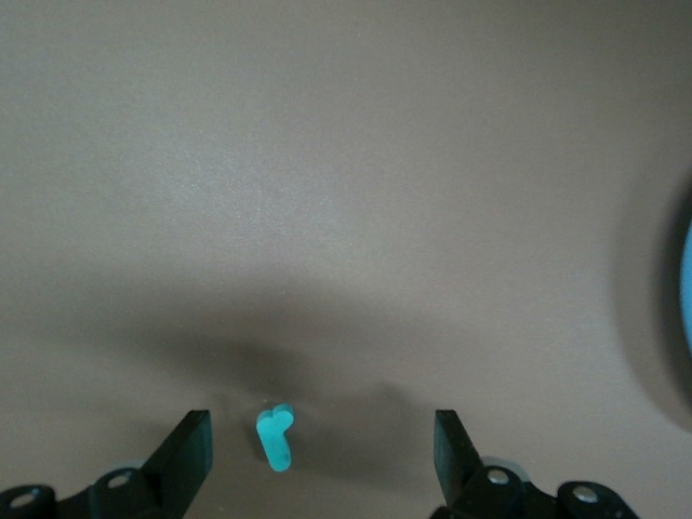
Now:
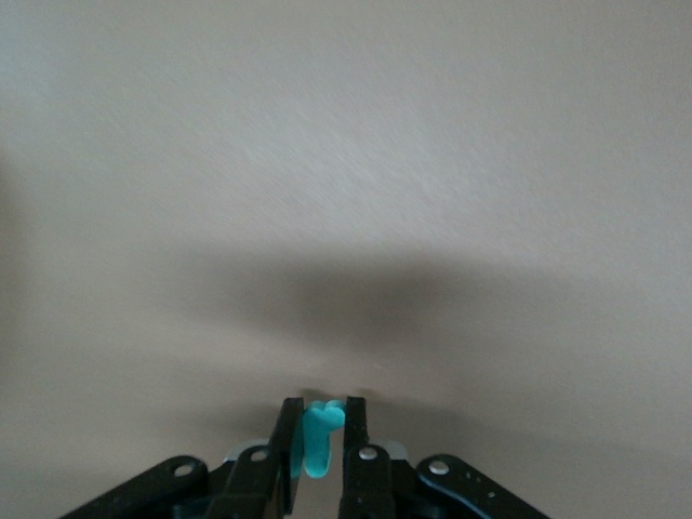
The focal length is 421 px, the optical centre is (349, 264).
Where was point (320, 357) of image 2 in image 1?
[214, 392]
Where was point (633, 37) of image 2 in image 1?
[494, 168]
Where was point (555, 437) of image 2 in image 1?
[406, 474]
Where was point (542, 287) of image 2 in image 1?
[410, 348]
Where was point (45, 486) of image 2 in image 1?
out of view
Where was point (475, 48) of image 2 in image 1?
[382, 150]
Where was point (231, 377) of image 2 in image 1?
[123, 406]
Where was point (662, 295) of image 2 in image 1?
[495, 364]
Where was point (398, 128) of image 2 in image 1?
[312, 202]
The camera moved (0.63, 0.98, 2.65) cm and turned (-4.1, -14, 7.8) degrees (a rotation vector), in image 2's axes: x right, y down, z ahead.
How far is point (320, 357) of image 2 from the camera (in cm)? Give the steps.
In image 1: (214, 392)
Lens distortion: small
Without the rotation = (214, 392) rotated by (4.1, 14, -7.8) degrees = (338, 364)
Shift in x = 338 - 320 = 18 px
Pixels from centre = 338 - 349 = -11 px
Depth = (focal length * move right - pixels from centre * move ahead) / shift = (421 * 0.63 - (-11) * 2.65) / 18 = (265.23 - (-29.15)) / 18 = 294.38 / 18 = 16.4 cm
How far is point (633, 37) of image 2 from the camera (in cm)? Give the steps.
In image 1: (494, 168)
Lens distortion: small
Without the rotation = (494, 168) rotated by (4.1, 14, -7.8) degrees = (607, 92)
Shift in y = 92 - 37 = 55 px
Pixels from centre = 92 - 264 = -172 px
Depth = (focal length * move down - pixels from centre * move ahead) / shift = (421 * 0.98 - (-172) * 2.65) / 55 = (412.58 - (-455.8)) / 55 = 868.38 / 55 = 15.8 cm
